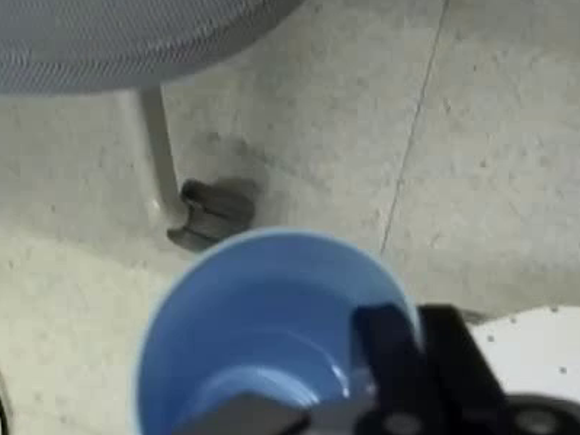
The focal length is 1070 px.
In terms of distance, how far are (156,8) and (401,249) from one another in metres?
0.458

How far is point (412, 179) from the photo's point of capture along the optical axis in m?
0.863

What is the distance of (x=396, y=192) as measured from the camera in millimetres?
866

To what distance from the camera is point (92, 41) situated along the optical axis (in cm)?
44.5

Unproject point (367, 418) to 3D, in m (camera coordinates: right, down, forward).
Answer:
(0.009, 0.023, 0.121)

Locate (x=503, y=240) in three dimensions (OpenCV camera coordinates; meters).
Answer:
(0.166, 0.019, 0.842)

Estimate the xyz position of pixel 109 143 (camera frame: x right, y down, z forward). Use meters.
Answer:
(-0.156, -0.064, 0.915)

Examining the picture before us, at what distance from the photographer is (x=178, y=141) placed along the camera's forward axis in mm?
910

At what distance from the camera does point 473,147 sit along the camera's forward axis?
854 millimetres

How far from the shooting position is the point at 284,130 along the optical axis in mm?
890

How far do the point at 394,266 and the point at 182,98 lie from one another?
23.2cm

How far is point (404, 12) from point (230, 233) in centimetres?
22.8

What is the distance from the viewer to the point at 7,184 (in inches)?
36.94

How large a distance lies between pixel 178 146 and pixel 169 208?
4.40 inches

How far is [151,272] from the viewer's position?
0.900 m

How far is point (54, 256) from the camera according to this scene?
0.923 meters
